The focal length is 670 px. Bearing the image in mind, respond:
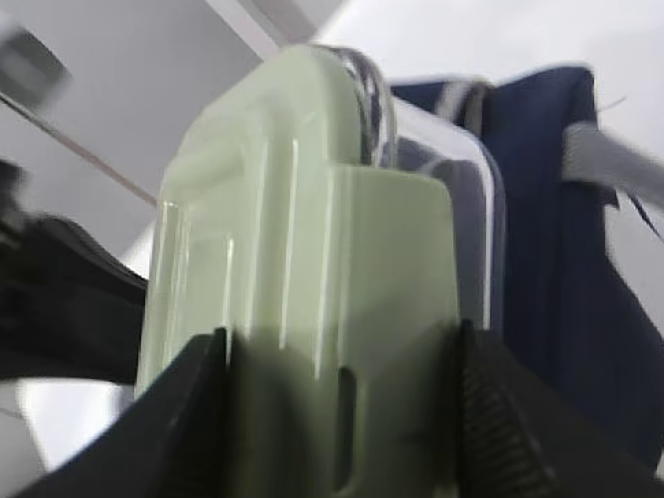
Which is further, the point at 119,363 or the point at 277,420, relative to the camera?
the point at 119,363

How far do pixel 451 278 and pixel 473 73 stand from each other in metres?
0.459

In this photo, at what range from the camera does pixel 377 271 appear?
0.098m

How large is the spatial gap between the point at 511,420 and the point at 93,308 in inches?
7.29

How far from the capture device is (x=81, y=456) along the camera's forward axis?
0.080 m

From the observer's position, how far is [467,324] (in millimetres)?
117

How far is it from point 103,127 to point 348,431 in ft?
3.972

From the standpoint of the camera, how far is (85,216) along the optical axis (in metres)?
1.251

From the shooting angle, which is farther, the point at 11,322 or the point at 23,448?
the point at 23,448

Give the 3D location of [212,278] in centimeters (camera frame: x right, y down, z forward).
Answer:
(-2.4, 0.6, 13.5)

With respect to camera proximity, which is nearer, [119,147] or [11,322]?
[11,322]

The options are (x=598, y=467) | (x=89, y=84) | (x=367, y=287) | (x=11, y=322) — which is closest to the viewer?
(x=598, y=467)

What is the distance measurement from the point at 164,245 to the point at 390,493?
9.0 centimetres

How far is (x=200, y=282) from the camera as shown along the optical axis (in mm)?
140

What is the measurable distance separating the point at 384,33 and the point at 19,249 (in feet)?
1.561

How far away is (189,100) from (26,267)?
3.629ft

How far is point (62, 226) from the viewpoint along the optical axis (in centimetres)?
23.5

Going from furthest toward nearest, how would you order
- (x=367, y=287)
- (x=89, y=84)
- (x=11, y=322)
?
(x=89, y=84) > (x=11, y=322) > (x=367, y=287)

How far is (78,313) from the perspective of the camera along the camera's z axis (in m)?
0.236

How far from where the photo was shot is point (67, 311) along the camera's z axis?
0.235m

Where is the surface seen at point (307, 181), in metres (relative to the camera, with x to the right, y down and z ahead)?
(-0.004, -0.011, 0.106)

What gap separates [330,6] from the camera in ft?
3.410

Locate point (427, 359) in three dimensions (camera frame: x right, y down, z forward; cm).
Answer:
(1.4, 1.7, 10.2)
